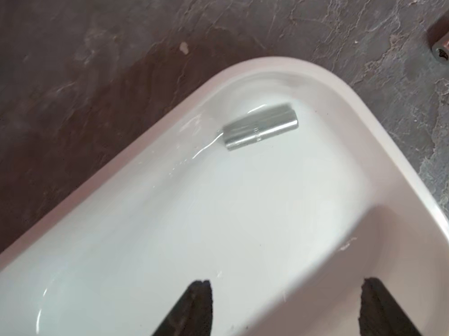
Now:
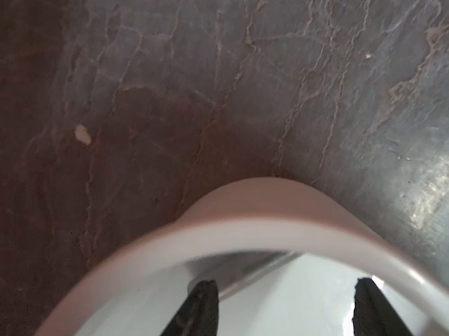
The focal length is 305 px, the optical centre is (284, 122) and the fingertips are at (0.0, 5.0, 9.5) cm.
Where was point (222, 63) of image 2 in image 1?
[273, 26]
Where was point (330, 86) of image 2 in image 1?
[332, 54]
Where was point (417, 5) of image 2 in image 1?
[387, 20]
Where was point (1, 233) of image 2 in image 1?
[118, 95]
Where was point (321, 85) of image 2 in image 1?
[326, 52]
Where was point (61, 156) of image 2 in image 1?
[168, 57]
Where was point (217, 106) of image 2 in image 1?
[265, 49]
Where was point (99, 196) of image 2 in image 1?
[183, 87]
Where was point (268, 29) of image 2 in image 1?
[303, 13]
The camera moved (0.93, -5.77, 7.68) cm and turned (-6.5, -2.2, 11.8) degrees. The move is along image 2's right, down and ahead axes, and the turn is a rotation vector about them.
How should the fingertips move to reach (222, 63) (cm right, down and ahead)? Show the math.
Match in image 1: (273, 26)
Lens distortion: small, but non-square pixels can throw off triangulation
Estimated depth ≈ 11.4 cm
Right of the camera = (x − centre x) × depth / focal length = (222 − 284) × 11.4 / 305 = -2.3 cm
Down from the camera = (y − centre y) × depth / focal length = (63 − 122) × 11.4 / 305 = -2.2 cm
Offset = (right, down, depth) − fingertips = (-2.3, -2.2, 11.4) − (0.0, 5.0, 9.5) = (-2.3, -7.2, 1.9) cm
Is that point where the fingertips would close? no
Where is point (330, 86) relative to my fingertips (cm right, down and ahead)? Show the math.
Match in image 1: (332, 54)
Lens distortion: small, but non-square pixels can throw off triangulation
Estimated depth ≈ 11.6 cm
Right of the camera = (x − centre x) × depth / focal length = (330 − 284) × 11.6 / 305 = 1.7 cm
Down from the camera = (y − centre y) × depth / focal length = (86 − 122) × 11.6 / 305 = -1.4 cm
Offset = (right, down, depth) − fingertips = (1.7, -1.4, 11.6) − (0.0, 5.0, 9.5) = (1.7, -6.4, 2.1) cm
Is that point where the fingertips would close? no
